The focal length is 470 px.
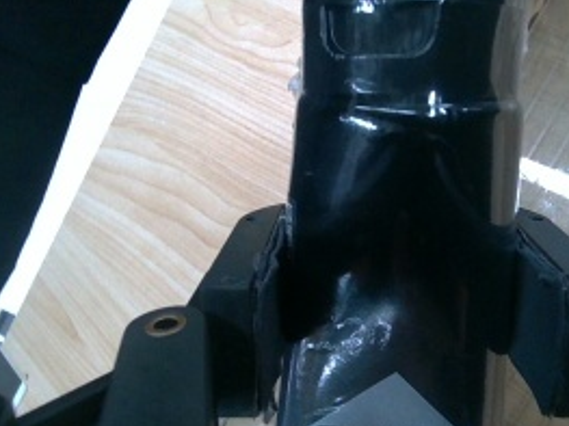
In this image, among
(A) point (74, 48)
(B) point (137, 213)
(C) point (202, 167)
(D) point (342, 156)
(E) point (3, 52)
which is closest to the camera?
(D) point (342, 156)

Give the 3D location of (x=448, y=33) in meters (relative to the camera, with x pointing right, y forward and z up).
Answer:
(0.025, 0.069, 0.028)

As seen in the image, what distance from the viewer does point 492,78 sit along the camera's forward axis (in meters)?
0.07

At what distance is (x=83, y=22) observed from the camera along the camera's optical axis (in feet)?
3.39

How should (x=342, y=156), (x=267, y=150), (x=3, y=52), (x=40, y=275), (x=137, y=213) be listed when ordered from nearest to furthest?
(x=342, y=156)
(x=267, y=150)
(x=137, y=213)
(x=40, y=275)
(x=3, y=52)

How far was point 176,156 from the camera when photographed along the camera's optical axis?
0.31 m

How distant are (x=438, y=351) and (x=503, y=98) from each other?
0.04 metres

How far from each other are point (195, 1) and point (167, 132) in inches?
3.49

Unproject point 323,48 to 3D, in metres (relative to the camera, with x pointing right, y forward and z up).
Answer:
(0.007, 0.077, 0.027)

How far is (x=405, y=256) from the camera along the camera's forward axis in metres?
0.07

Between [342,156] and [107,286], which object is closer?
[342,156]

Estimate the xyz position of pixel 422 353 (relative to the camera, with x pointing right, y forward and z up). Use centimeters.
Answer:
(2.3, 7.5, -2.3)

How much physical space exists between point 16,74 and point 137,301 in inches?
34.11

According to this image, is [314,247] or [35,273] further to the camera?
[35,273]

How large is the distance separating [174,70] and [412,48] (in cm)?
27.2

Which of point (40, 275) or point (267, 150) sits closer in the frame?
point (267, 150)

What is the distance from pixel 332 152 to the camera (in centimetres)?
7.7

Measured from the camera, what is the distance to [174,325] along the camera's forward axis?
0.07m

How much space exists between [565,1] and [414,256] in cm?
18.8

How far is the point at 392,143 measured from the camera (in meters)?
0.07

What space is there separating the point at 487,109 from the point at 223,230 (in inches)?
8.67

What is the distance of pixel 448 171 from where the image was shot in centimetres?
7.1

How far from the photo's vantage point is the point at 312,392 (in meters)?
0.08
